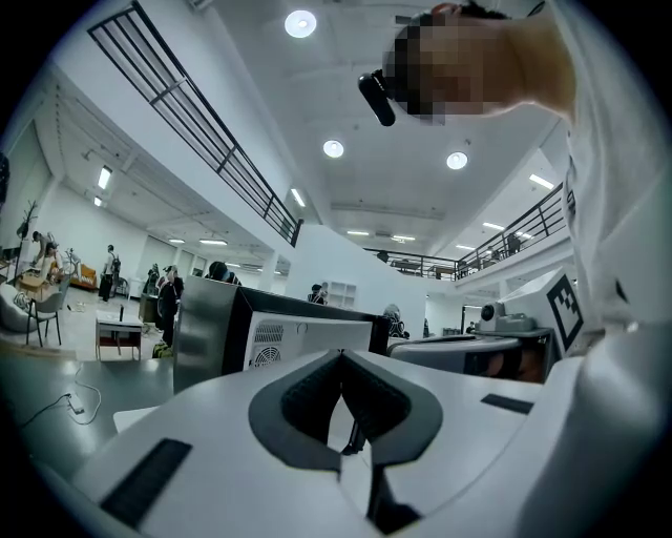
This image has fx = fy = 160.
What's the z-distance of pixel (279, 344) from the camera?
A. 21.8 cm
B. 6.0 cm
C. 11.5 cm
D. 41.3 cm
D.
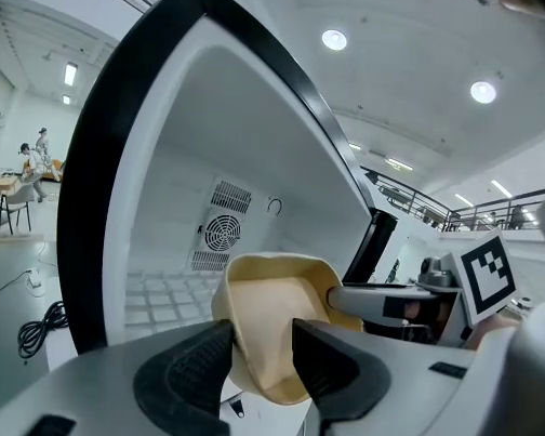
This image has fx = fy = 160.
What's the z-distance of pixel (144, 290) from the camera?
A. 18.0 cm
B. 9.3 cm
A.
